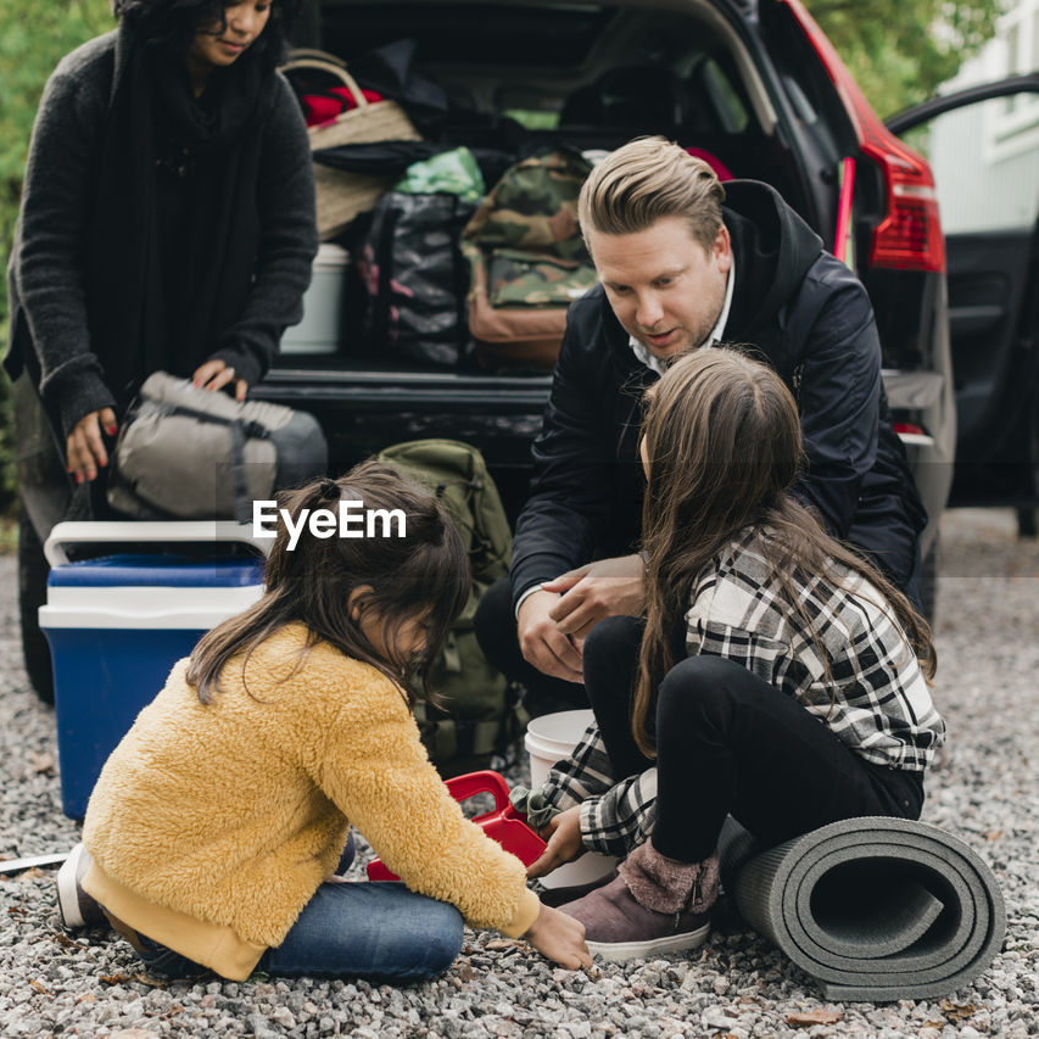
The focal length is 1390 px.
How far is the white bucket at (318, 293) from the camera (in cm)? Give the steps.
Endpoints: (343, 247), (299, 354)
Actual size ≈ 31.1 cm
Apparent size = sqrt((343 - 299)^2 + (354 - 247)^2) = 116 px
Depth = focal length * actual size / apparent size = 1390 * 31.1 / 116 = 372.7 cm
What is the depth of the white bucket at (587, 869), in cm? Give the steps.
Endpoints: (559, 712), (578, 885)
Actual size ≈ 31.6 cm
Apparent size = sqrt((578 - 559)^2 + (885 - 712)^2) = 174 px
Depth = focal length * actual size / apparent size = 1390 * 31.6 / 174 = 252.4 cm
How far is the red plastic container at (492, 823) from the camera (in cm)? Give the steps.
Endpoints: (366, 865), (545, 846)
Actual size ≈ 31.1 cm
Apparent size = sqrt((545 - 366)^2 + (865 - 846)^2) = 180 px
Depth = focal length * actual size / apparent size = 1390 * 31.1 / 180 = 240.2 cm
